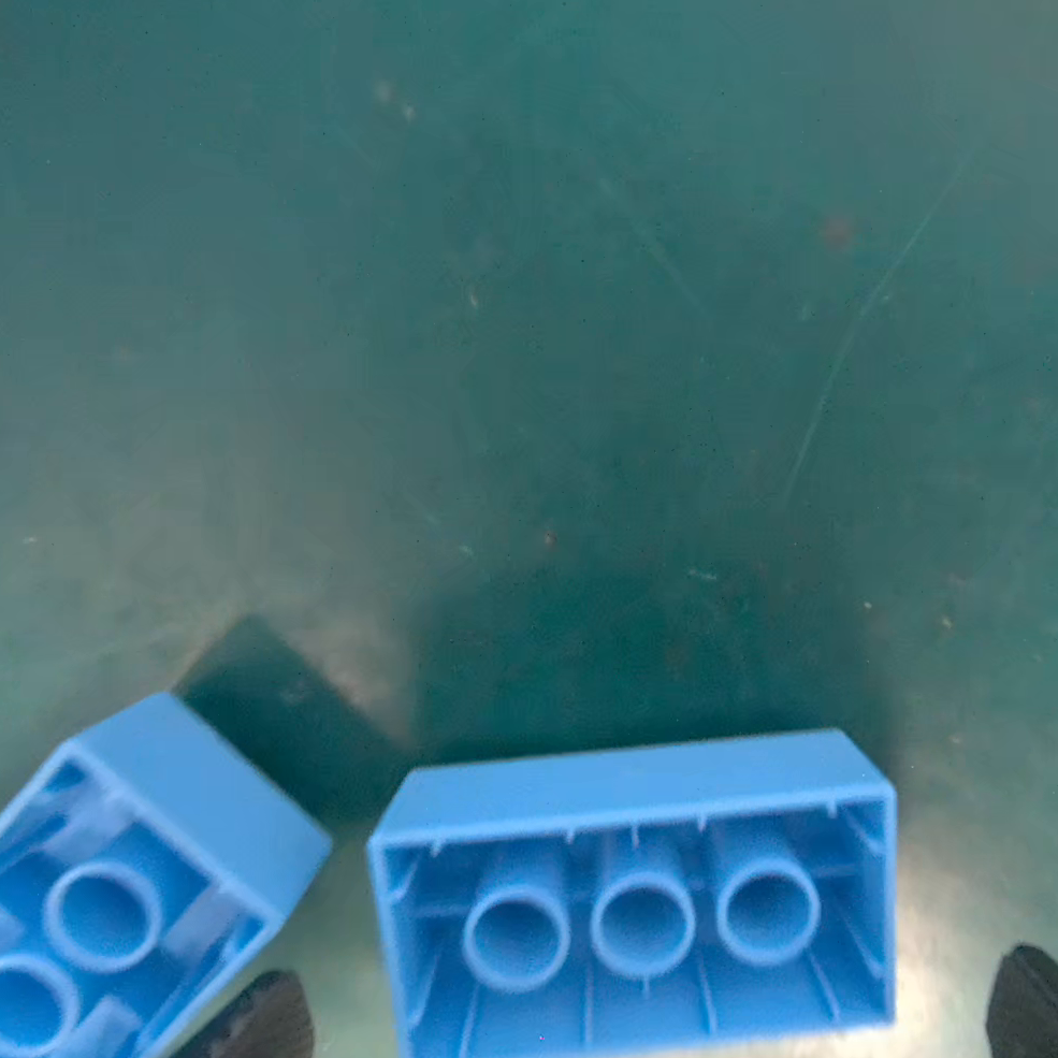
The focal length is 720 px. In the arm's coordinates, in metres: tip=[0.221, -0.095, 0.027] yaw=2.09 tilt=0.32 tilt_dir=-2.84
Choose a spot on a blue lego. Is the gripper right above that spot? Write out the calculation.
Blue lego: pixel (616, 900)
Going straight down, the gripper lands at: (624, 981)
Offset right in the picture: about -0.001 m
Offset up in the picture: about 0.010 m
Picture right, in the arm's axes = (cos(yaw), sin(yaw)) = (cos(2.09), sin(2.09)) = (-0.496, 0.868)
Picture up, in the arm's axes = (-sin(yaw), cos(yaw)) = (-0.868, -0.496)
Move = offset right * picture right + offset up * picture up = -0.001 * (-0.496, 0.868) + 0.010 * (-0.868, -0.496) = (-0.008, -0.006) m
Target = tip + move = (0.221, -0.095) + (-0.008, -0.006) = (0.213, -0.101) m
Distance to move = sqrt((-0.008)^2 + (-0.006)^2) = 0.010 m
Lined up (within 0.02 m)? 0.010 < 0.02, so yes
